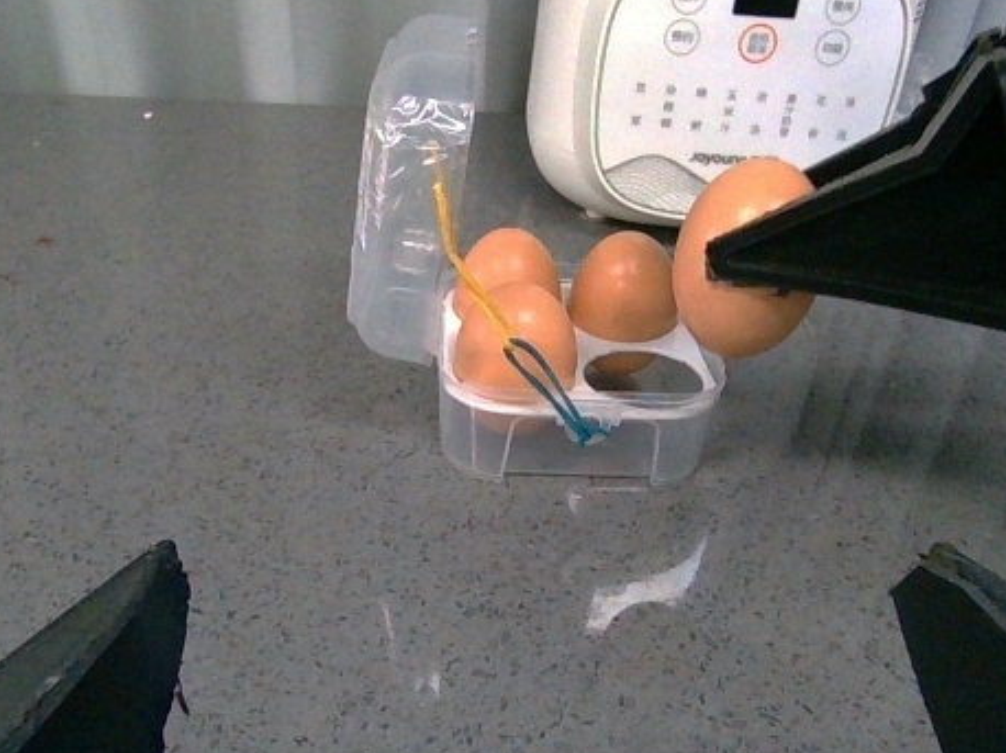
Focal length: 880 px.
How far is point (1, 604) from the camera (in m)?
0.252
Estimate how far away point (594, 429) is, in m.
0.292
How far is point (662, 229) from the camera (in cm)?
49.7
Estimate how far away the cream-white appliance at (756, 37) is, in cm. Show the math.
Real size ≈ 19.1 cm
Endpoints: (537, 37), (914, 37)
Size in pixels = 914 - 537 = 377 px
Distance = focal length * real size / size in pixels = 880 * 19.1 / 377 = 44.6 cm
